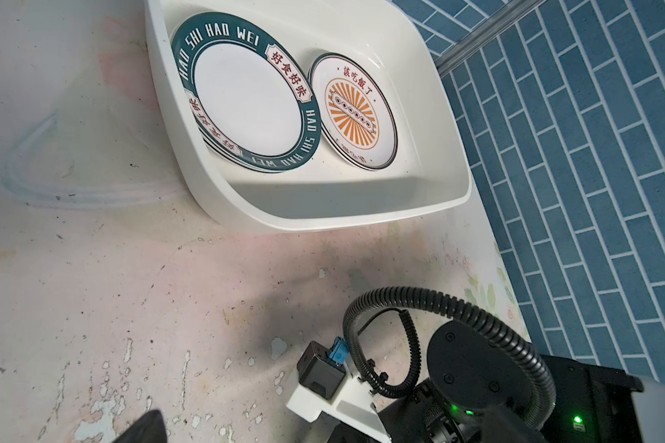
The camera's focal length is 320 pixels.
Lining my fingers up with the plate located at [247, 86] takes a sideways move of 9.0 centimeters left.
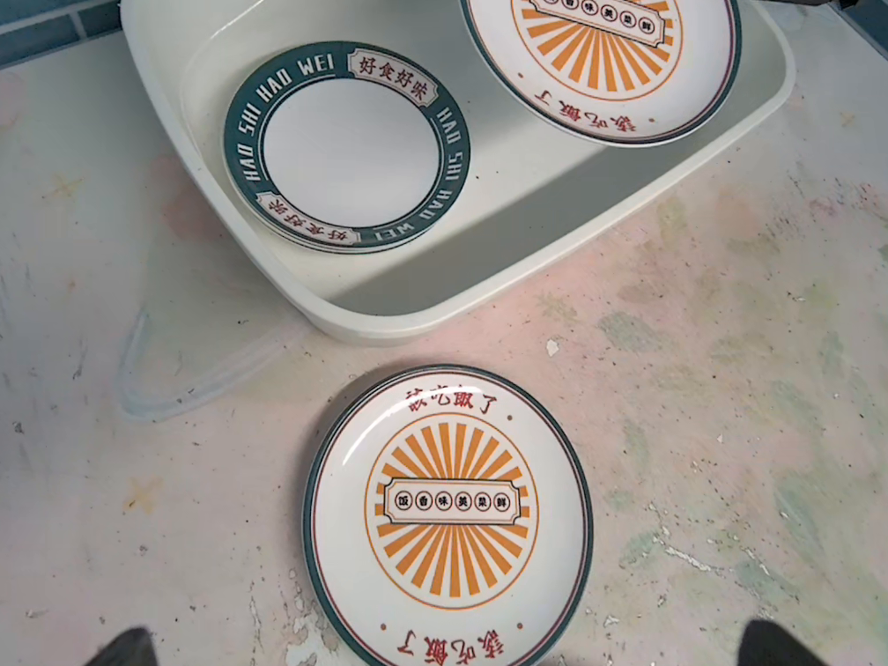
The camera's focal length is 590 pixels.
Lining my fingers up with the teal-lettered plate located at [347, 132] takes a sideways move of 7.9 centimeters left.
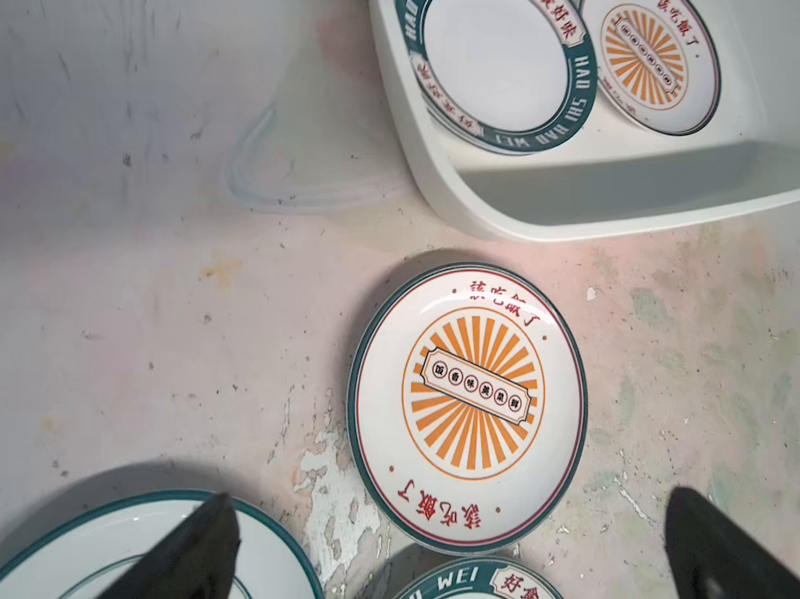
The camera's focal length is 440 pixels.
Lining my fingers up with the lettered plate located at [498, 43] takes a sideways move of 3.8 centimeters right.
